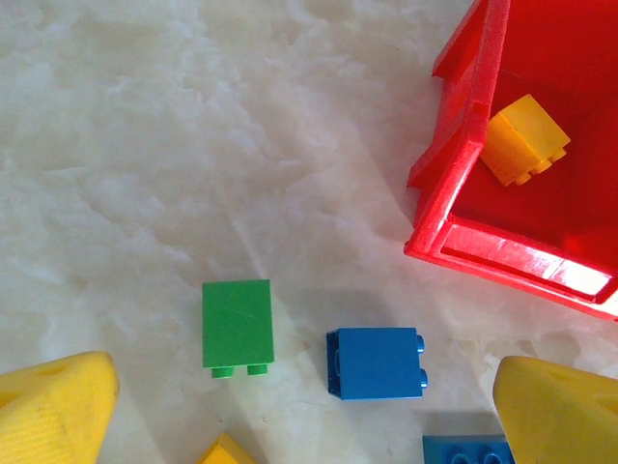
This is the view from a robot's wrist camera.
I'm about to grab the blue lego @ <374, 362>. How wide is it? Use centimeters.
3.1 centimeters
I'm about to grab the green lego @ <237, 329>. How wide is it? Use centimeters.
3.1 centimeters
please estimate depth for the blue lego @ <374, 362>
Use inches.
6.9 inches
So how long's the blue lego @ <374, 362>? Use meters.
0.047 meters
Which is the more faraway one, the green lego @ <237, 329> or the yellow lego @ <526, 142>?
the yellow lego
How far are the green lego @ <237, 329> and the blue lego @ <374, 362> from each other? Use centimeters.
6.5 centimeters
